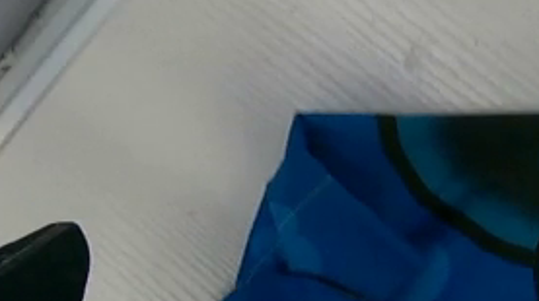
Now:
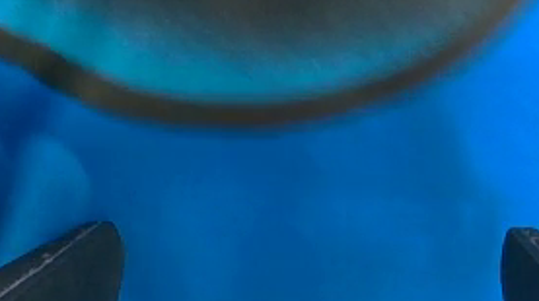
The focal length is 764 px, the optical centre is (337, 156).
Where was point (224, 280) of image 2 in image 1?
out of view
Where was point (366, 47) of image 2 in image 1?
out of view
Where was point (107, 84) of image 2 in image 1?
[472, 226]
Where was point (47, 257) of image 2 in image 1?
on the gripper
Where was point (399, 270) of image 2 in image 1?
out of view
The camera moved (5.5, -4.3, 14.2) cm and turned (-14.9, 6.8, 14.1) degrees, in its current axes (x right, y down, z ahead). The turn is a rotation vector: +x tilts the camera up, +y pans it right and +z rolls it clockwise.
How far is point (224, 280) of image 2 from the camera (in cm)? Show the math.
In image 1: out of view, so can't triangulate
Estimated depth ~ 15.5 cm
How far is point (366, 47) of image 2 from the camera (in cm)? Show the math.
In image 1: out of view, so can't triangulate
Estimated depth ~ 14.6 cm
